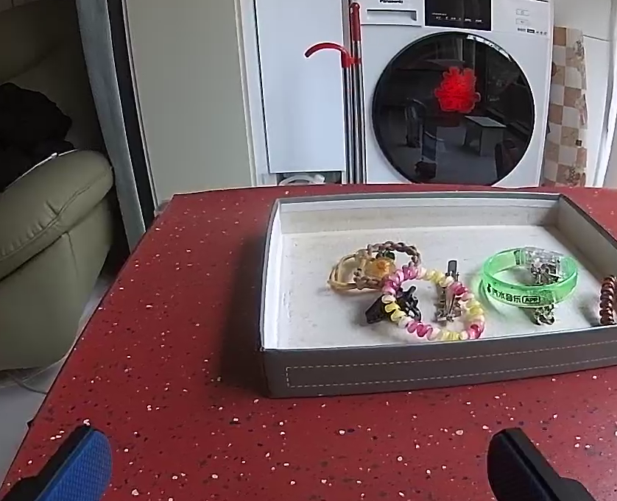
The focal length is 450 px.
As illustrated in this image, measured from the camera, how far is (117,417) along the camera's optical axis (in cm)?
23.9

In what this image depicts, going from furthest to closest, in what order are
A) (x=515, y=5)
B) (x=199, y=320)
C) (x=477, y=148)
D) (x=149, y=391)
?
(x=477, y=148)
(x=515, y=5)
(x=199, y=320)
(x=149, y=391)

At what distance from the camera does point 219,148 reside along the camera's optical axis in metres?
1.02

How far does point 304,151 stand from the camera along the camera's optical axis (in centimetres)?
135.1

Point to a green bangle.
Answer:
[530, 278]

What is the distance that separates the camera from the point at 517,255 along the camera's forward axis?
343mm

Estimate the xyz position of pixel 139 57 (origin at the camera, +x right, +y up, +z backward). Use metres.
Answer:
(-0.377, 0.447, -0.918)

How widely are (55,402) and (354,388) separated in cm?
19.0

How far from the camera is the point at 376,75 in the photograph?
1192 mm

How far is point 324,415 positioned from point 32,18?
1545mm

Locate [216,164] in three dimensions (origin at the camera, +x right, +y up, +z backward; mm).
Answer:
(-214, 205, -1044)

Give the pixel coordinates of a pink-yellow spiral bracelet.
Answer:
(438, 315)

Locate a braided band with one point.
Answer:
[372, 263]

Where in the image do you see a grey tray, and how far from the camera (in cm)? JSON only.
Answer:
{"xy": [471, 367], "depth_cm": 23.6}

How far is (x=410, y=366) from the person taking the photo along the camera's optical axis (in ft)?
0.77

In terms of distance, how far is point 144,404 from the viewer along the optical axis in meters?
0.25

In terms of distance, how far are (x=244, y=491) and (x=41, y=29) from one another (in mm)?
1508

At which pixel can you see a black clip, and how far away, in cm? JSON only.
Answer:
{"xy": [378, 310], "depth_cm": 29.1}

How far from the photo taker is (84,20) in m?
0.88

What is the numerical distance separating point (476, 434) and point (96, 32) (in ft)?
3.55

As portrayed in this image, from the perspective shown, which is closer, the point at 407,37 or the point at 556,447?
the point at 556,447

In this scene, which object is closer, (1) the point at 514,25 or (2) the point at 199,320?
(2) the point at 199,320
